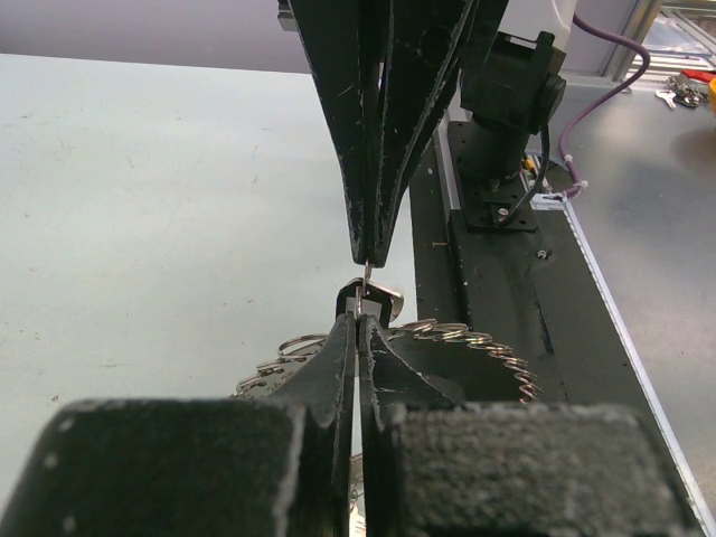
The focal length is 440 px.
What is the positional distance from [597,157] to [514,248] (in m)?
0.227

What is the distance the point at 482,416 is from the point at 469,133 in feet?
1.517

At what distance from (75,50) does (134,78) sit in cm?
19.4

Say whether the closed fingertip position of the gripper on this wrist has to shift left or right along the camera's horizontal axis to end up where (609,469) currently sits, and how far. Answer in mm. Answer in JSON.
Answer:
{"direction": "right", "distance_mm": 20}

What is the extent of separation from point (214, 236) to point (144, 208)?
8.3cm

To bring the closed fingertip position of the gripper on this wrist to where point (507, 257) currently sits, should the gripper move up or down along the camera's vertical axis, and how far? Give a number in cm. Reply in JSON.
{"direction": "up", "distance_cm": 3.1}

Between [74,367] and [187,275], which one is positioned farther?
[187,275]

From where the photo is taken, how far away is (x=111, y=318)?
1.107ft

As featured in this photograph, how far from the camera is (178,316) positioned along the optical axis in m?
0.342

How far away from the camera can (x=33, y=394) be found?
29.3 cm

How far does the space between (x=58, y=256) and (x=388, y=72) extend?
37.9 cm

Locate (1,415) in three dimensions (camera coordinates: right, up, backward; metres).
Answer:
(-0.234, -0.093, -0.282)

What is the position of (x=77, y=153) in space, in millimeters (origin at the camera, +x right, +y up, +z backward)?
(-316, 131, -481)

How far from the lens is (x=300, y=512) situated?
4.2cm

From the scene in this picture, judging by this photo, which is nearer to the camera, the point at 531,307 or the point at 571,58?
the point at 531,307

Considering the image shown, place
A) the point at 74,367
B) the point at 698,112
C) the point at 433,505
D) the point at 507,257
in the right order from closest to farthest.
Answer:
the point at 433,505, the point at 74,367, the point at 507,257, the point at 698,112

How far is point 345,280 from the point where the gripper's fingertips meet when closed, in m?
0.230

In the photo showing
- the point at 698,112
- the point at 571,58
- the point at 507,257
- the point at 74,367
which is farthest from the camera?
the point at 571,58

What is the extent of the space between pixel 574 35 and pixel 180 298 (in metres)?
0.687

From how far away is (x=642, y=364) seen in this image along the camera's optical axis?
0.335m

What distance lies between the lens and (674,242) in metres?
0.435

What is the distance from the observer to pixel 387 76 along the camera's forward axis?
116 mm

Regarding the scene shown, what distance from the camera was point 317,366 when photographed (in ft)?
0.322

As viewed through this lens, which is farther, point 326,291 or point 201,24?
point 201,24

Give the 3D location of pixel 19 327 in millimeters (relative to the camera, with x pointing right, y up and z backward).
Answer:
(-259, -42, -328)

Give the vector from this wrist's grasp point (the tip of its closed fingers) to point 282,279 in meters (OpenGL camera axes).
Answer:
(-0.066, 0.011, -0.225)

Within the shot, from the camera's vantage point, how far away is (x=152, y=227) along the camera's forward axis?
40.8 cm
